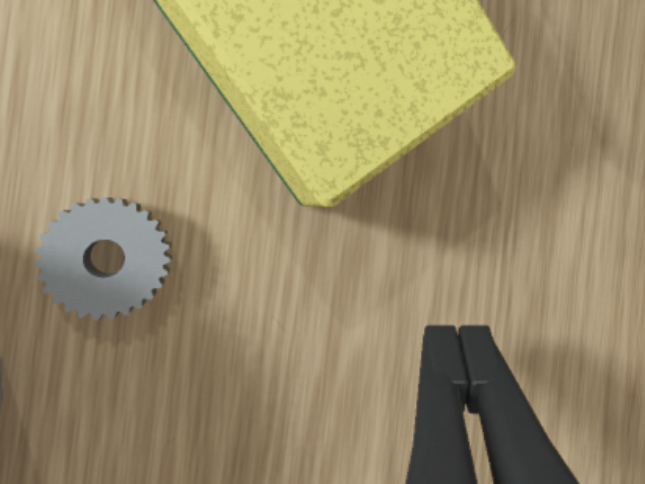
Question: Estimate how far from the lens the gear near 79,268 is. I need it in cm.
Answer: 14.5

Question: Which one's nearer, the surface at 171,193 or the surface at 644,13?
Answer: surface at 171,193

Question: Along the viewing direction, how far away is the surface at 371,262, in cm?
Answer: 17.0

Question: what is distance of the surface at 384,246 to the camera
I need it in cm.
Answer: 17.0

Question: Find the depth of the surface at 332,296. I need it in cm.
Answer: 16.8

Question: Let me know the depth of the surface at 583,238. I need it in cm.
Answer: 18.5

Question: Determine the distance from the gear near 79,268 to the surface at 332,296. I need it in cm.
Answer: 7.3

